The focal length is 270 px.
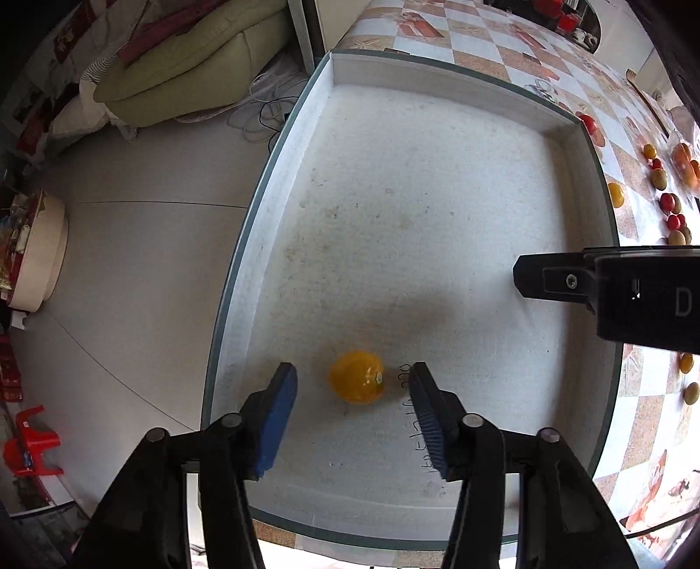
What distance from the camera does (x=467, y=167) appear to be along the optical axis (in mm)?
147

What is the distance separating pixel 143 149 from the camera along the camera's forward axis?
94.1 centimetres

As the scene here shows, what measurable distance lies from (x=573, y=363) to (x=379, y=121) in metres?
0.205

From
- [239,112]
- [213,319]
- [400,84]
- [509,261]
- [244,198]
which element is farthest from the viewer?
[239,112]

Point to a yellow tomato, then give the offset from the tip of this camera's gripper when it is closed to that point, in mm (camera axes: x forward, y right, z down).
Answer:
(357, 377), offset (-21, 2, -2)

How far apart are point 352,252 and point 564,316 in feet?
0.440

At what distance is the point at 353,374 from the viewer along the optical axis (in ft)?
0.363

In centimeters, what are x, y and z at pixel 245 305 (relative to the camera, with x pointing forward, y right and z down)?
(12.7, -5.3, 0.3)

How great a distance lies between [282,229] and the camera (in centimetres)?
14.6

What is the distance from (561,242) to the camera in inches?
5.33

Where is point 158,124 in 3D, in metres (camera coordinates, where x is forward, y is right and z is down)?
(0.964, -1.079, -0.966)

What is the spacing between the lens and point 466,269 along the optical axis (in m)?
0.135

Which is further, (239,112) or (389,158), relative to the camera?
(239,112)

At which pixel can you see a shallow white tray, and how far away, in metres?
(438, 79), 0.144 metres

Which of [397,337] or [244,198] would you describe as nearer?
[397,337]

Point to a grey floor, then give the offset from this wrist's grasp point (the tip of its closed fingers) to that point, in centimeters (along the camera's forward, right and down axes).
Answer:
(131, 245), offset (70.0, -91.9, -25.6)

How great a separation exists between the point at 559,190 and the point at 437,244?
0.385 ft

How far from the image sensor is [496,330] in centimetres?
12.8

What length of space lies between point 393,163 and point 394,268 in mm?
68

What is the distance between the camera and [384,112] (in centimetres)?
15.9
